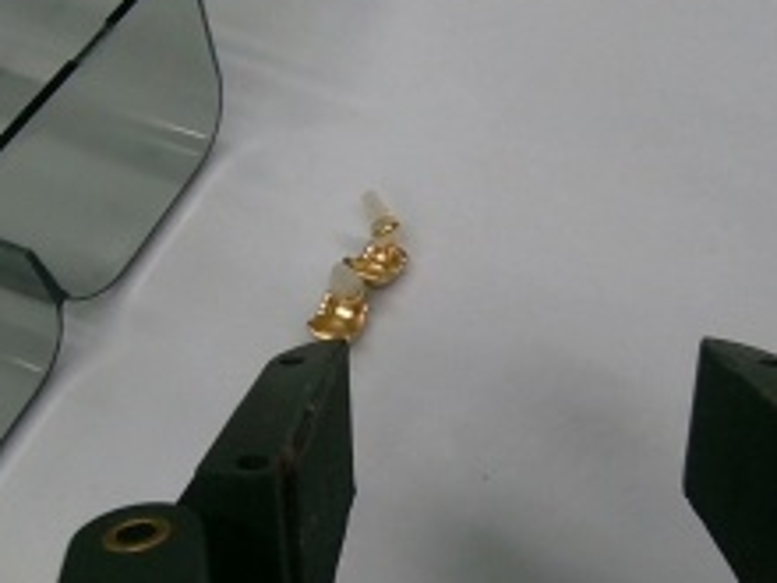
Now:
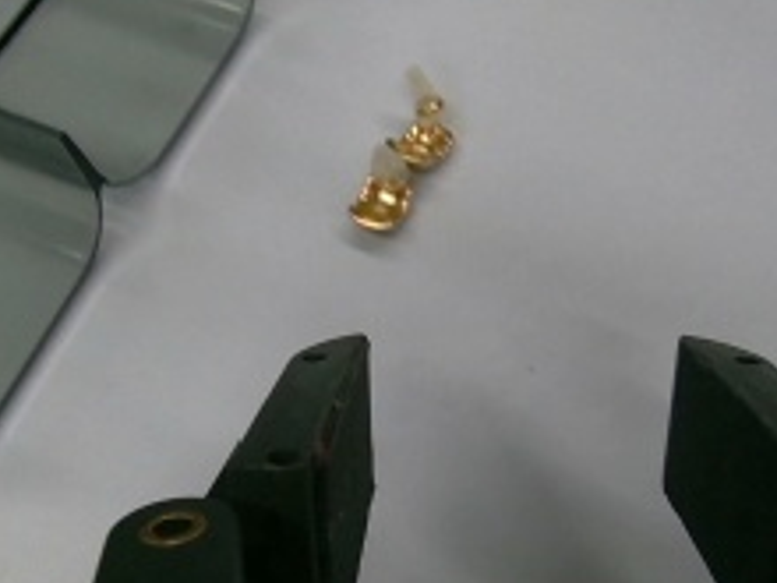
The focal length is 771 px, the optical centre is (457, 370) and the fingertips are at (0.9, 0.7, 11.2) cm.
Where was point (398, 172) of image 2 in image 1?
[354, 288]
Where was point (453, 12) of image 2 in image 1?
[407, 141]
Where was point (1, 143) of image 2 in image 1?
out of view
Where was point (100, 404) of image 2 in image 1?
[51, 518]
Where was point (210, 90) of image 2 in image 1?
[172, 211]
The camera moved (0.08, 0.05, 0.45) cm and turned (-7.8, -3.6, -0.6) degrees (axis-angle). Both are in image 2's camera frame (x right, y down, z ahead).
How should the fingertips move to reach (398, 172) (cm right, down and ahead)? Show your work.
Match in image 1: (354, 288)
Lens distortion: small
Without the rotation = (354, 288) rotated by (7.8, 3.6, 0.6) degrees = (403, 180)
Shift in y = 180 - 172 = 8 px, too small to triangulate
Depth by eye ≈ 14.8 cm
Right of the camera = (x - centre x) × depth / focal length = (398 - 457) × 14.8 / 771 = -1.1 cm
Down from the camera = (y - centre y) × depth / focal length = (172 - 370) × 14.8 / 771 = -3.8 cm
From the fingertips = (right, down, depth) - fingertips = (-1.1, -3.8, 14.8) - (0.9, 0.7, 11.2) = (-2.0, -4.5, 3.6) cm
Between the fingers? no
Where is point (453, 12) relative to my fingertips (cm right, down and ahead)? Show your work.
Match in image 1: (407, 141)
Lens distortion: small, but the shift is too small to rely on once the turn is undone
Depth by eye ≈ 16.2 cm
Right of the camera = (x - centre x) × depth / focal length = (453 - 457) × 16.2 / 771 = -0.1 cm
Down from the camera = (y - centre y) × depth / focal length = (12 - 370) × 16.2 / 771 = -7.5 cm
From the fingertips = (right, down, depth) - fingertips = (-0.1, -7.5, 16.2) - (0.9, 0.7, 11.2) = (-1.0, -8.2, 5.0) cm
Between the fingers? no
